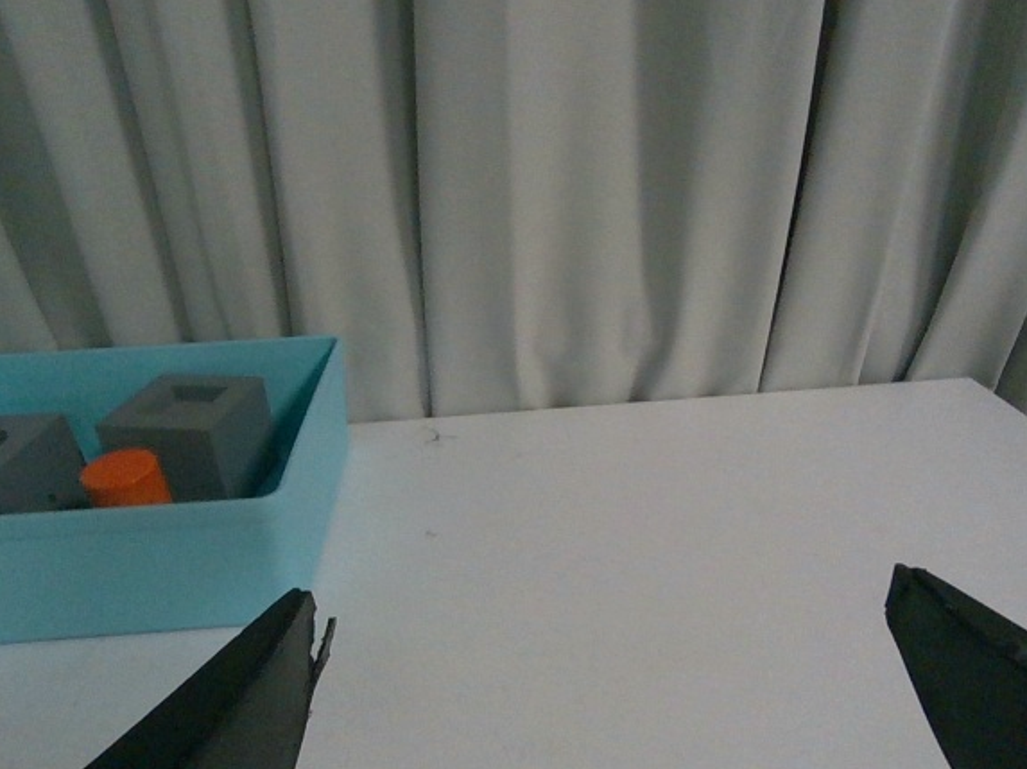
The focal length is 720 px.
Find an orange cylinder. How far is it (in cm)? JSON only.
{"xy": [122, 479], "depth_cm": 46.1}
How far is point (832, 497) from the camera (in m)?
0.573
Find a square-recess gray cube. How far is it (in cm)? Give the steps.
Pixel: (205, 425)
Edge pixels: (101, 438), (269, 438)
Size in the image = 269 − 101 = 168 px
True size ≈ 12.2 cm
Distance from the camera = focal length × true size / size in the image = 720 × 12.2 / 168 = 52.3 cm
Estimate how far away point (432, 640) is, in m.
0.452
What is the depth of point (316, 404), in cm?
50.2
